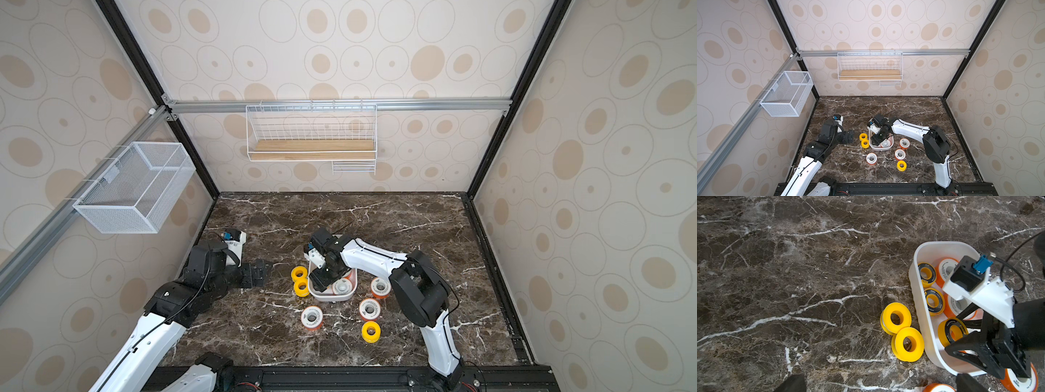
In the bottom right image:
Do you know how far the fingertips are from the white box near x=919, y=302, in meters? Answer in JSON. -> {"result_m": 0.23}
